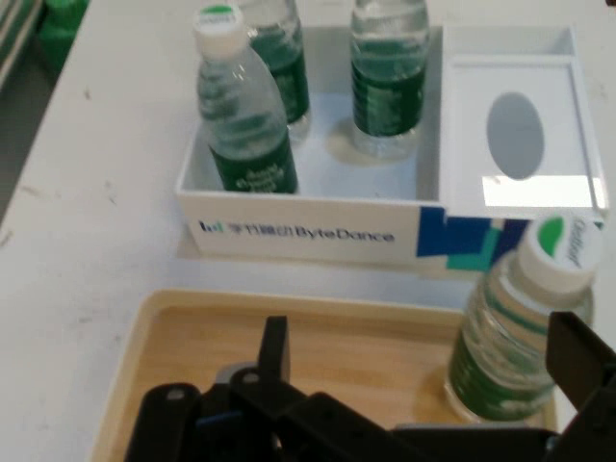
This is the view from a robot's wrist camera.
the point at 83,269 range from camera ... 493 mm
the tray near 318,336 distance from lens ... 432 mm
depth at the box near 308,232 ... 440 mm
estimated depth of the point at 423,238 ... 424 mm
